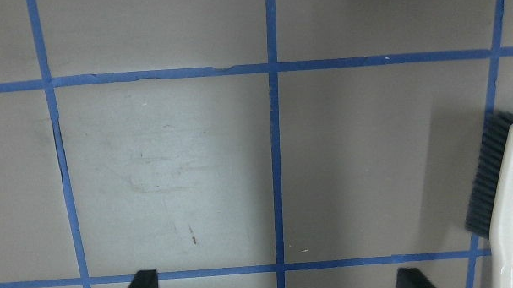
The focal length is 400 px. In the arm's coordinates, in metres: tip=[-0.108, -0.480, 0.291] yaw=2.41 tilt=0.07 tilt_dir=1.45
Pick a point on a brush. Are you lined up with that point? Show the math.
Brush: at (489, 217)
Where the gripper would land: (254, 144)
Error right in the picture: about 0.280 m
Error up in the picture: about -0.096 m
Picture right, in the arm's axes = (cos(yaw), sin(yaw)) = (cos(2.41), sin(2.41)) = (-0.744, 0.668)
Picture up, in the arm's axes = (-sin(yaw), cos(yaw)) = (-0.668, -0.744)
Move = error right * picture right + error up * picture up = 0.280 * (-0.744, 0.668) + (-0.096) * (-0.668, -0.744) = (-0.144, 0.258) m
Target = tip + move = (-0.108, -0.480) + (-0.144, 0.258) = (-0.252, -0.222) m
Length of the move = sqrt((-0.144)^2 + 0.258^2) = 0.295 m
Lined up (within 0.02 m)? 0.295 >= 0.02, so no
